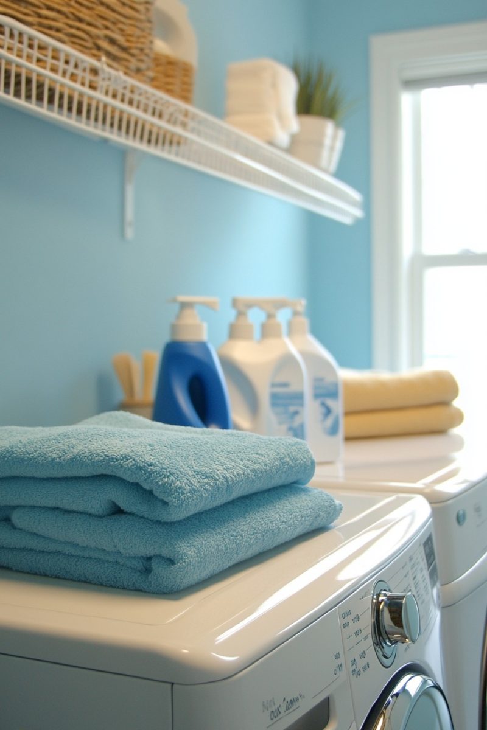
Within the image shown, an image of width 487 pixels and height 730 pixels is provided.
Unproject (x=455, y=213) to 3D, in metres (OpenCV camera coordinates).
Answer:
(0.69, -0.49, 2.58)

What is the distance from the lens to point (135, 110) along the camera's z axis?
1056 millimetres

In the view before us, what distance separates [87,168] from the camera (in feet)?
4.39

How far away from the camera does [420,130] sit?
8.34 feet

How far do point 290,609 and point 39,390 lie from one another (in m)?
0.71

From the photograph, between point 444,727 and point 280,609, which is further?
point 444,727

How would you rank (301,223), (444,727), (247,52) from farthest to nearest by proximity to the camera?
(301,223)
(247,52)
(444,727)

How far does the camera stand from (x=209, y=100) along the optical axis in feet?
5.84

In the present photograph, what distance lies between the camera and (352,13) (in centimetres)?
243

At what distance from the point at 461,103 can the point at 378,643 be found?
7.09 feet

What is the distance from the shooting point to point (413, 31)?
2.36 m

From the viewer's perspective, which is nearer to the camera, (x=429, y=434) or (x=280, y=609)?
(x=280, y=609)

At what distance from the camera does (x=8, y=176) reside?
115 centimetres

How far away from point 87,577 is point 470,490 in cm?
69

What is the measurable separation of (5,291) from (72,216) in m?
0.21

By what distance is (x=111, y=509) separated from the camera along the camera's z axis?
26.7 inches

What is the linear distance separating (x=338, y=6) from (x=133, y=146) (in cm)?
158

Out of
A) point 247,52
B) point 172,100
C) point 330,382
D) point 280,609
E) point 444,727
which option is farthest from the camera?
point 247,52

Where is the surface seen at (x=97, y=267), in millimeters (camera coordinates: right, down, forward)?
(-250, -168, 1366)

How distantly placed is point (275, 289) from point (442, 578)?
4.05ft

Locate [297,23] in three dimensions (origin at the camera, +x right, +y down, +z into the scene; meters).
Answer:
(0.16, -1.02, 2.38)

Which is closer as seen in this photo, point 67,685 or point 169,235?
point 67,685

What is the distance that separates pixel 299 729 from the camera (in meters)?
0.64
